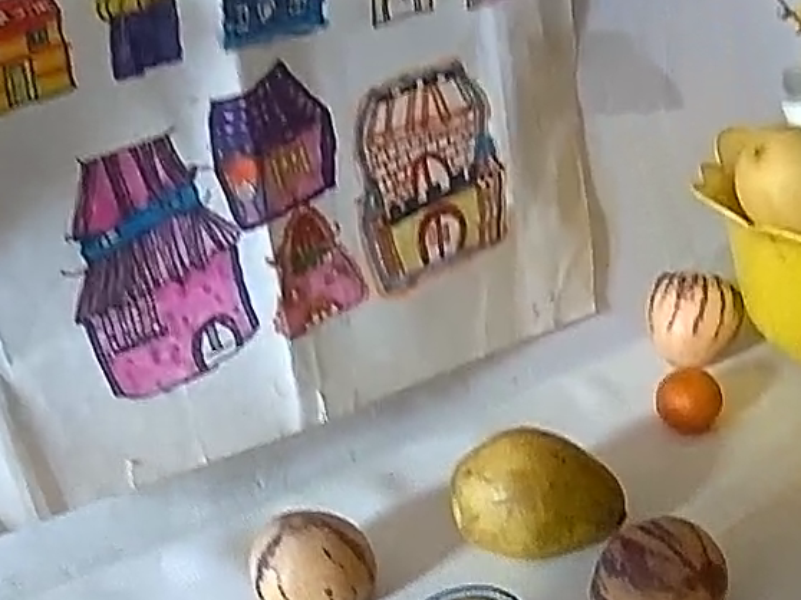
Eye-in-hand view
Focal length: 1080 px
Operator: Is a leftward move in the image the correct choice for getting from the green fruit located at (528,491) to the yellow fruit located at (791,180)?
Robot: no
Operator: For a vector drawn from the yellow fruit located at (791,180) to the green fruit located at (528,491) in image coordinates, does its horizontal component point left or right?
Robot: left
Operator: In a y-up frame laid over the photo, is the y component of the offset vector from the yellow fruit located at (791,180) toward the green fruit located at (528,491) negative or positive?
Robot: negative
